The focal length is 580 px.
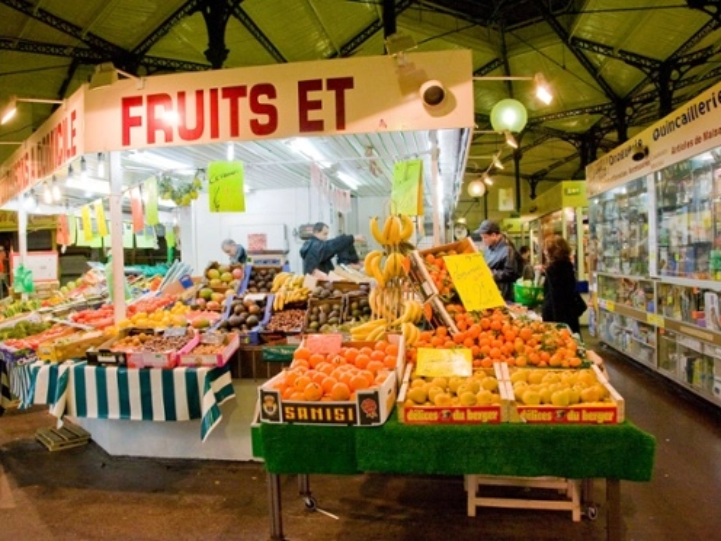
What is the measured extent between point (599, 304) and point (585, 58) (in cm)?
705

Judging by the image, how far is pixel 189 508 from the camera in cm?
400

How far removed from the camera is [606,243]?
10026 millimetres

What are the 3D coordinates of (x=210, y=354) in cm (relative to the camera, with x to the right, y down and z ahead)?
(-116, 64, 439)

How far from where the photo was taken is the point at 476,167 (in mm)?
27027

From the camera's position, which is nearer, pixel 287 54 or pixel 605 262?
pixel 605 262

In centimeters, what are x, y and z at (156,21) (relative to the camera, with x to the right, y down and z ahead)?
(-447, -545, 1241)

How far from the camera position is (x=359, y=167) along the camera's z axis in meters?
9.61

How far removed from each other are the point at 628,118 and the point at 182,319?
17.0 meters

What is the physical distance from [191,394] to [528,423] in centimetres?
257

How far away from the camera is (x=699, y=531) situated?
11.9 ft

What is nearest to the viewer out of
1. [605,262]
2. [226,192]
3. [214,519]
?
[214,519]

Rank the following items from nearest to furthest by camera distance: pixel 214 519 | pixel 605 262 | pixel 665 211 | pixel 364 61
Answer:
1. pixel 214 519
2. pixel 364 61
3. pixel 665 211
4. pixel 605 262

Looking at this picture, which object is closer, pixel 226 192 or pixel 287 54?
pixel 226 192

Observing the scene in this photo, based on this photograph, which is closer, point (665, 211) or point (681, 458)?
point (681, 458)

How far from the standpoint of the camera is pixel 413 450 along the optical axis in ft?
9.41

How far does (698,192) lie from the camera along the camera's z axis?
675cm

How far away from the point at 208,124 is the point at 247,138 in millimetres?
381

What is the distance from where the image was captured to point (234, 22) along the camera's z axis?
40.1ft

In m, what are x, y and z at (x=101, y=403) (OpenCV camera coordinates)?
(-2.06, 1.06, 4.49)

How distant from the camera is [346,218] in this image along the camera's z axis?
579 inches

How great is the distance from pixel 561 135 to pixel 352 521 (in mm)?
20432

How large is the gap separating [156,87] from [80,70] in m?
13.2
